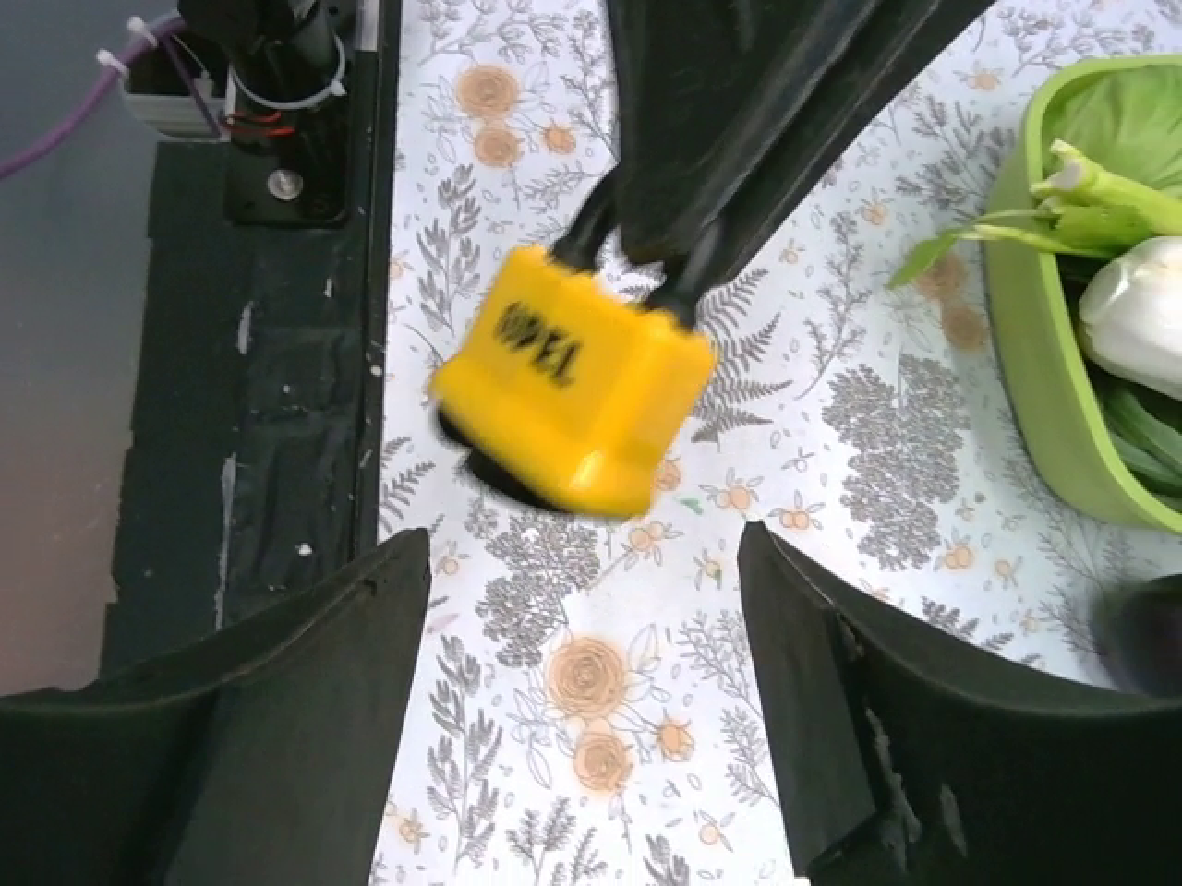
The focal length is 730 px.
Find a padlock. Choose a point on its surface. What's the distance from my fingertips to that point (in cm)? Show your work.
Where the fingertips would meet: at (584, 544), depth ≈ 14.9 cm
Padlock: at (569, 377), depth ≈ 12.2 cm
Forward = object depth − fingertip depth = 12.2 − 14.9 = -2.7 cm
Right of the fingertips ≈ -0.2 cm
Down from the fingertips ≈ -3.1 cm
Straight-line distance = √(forward² + right² + down²) = √((-2.7)² + (-0.2)² + (-3.1)²) = 4.1 cm
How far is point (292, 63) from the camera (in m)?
0.40
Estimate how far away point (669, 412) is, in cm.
12.2
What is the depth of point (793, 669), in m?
0.11
